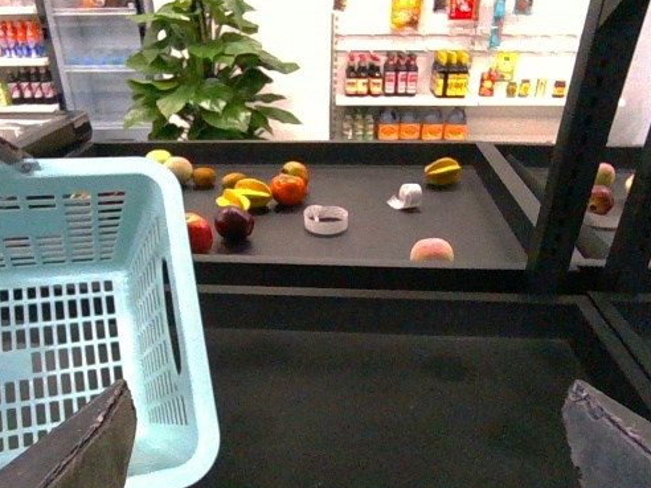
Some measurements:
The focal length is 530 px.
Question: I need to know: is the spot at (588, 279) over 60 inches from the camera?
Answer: nope

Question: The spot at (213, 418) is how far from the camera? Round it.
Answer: ~0.41 meters

